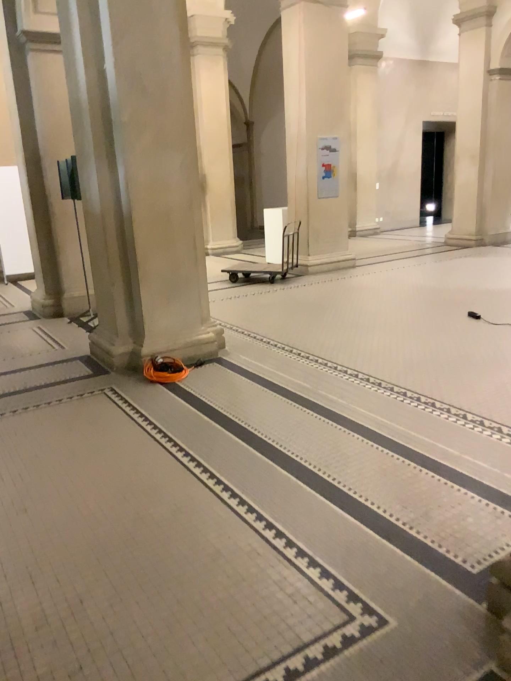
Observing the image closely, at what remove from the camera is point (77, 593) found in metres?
2.22

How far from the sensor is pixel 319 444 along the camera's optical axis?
132 inches

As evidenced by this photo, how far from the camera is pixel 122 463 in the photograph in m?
3.23

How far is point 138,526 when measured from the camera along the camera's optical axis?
2.62m

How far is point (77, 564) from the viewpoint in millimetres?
2387

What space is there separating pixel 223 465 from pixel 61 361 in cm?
244

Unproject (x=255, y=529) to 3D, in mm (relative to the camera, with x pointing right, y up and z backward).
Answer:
(5, -884, -2549)

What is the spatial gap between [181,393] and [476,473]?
2217mm

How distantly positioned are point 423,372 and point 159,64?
3.16 m

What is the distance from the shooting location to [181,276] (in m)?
4.93

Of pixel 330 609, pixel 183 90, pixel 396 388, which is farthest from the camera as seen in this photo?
pixel 183 90

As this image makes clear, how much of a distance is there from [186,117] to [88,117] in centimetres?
78

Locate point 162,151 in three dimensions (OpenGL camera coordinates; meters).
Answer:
(-0.75, 1.47, -4.59)

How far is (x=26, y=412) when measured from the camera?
159 inches

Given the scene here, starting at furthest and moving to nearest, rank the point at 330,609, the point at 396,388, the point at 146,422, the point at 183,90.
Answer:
the point at 183,90, the point at 396,388, the point at 146,422, the point at 330,609

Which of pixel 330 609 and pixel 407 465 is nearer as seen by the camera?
pixel 330 609

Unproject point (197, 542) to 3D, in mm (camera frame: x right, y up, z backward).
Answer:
(-251, -919, -2482)

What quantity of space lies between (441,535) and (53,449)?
2.27 meters

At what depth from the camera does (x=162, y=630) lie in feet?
6.57

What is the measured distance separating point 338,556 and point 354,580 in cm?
15

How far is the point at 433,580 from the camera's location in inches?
85.4

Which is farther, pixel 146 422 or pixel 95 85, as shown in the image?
pixel 95 85
